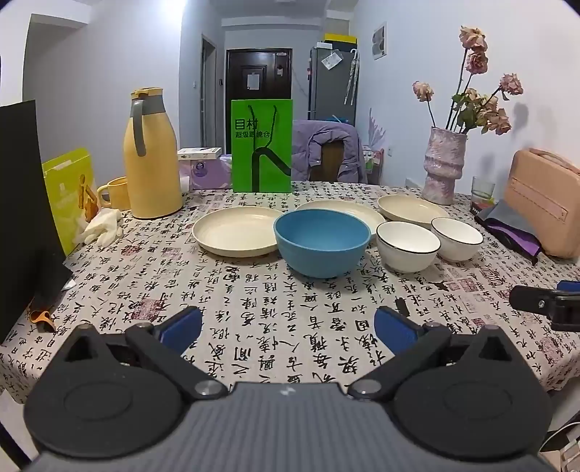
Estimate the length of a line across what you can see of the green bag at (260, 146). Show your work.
True span: about 17.4 cm
Edge pixels: (231, 146), (291, 146)
Span in pixels = 291 - 231 = 60 px
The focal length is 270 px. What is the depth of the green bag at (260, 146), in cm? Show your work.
Depth = focal length * true span / span in pixels = 270 * 17.4 / 60 = 78.3 cm
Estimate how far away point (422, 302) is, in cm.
37.2
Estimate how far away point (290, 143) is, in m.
0.744
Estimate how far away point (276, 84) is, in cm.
446.0
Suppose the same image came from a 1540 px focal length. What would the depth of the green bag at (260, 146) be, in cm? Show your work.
Depth = focal length * true span / span in pixels = 1540 * 17.4 / 60 = 446.6 cm
